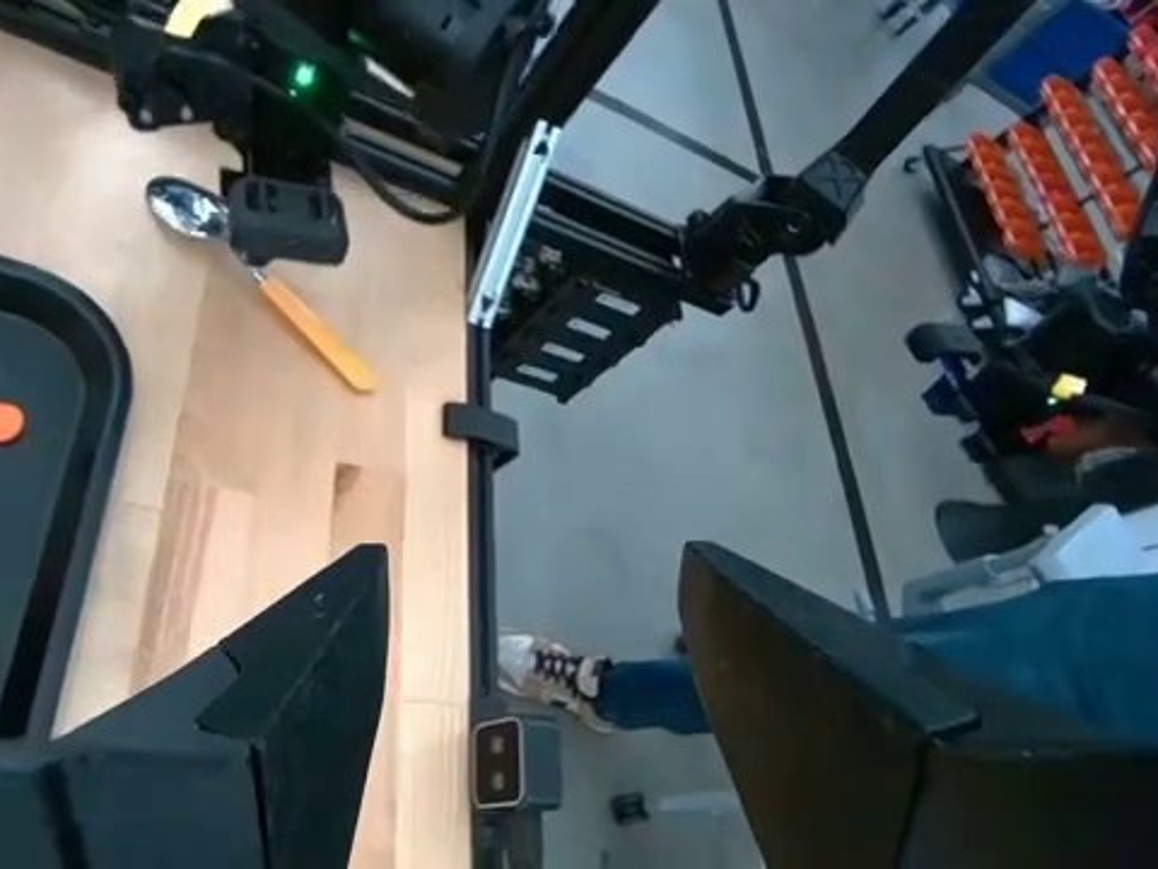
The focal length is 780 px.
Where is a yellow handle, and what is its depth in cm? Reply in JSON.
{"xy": [346, 360], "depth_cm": 50.8}
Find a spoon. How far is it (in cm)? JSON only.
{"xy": [189, 208], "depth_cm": 49.9}
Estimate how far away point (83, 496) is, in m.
0.374
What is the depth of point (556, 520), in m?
1.569
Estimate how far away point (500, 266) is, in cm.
58.5
